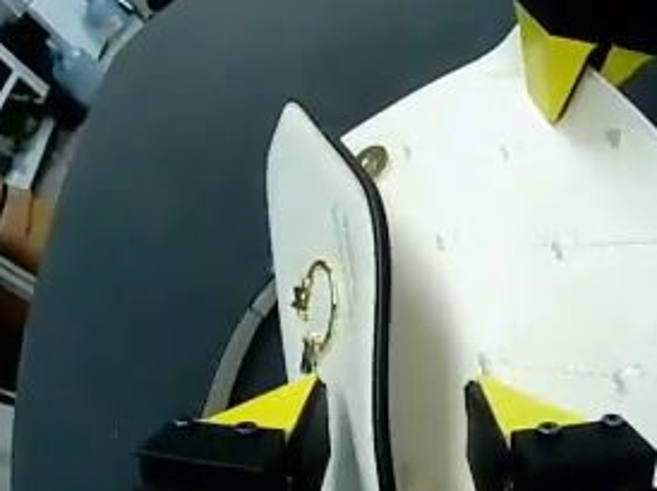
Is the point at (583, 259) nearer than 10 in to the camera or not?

yes

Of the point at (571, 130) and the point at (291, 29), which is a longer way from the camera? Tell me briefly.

The point at (291, 29), I'd say.

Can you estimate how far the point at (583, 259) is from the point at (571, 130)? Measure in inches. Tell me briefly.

Roughly 1.9 in.

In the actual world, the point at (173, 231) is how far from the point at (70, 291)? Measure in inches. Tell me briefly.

approx 5.4 in

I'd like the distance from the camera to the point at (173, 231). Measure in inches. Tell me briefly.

About 13.4 in from the camera.

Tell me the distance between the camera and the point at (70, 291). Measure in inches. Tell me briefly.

The depth is 15.6 in.

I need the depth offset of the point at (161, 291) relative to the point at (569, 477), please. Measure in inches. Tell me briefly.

The point at (161, 291) is 9.8 in farther back.

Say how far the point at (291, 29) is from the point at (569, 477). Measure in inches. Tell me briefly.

roughly 15.7 in

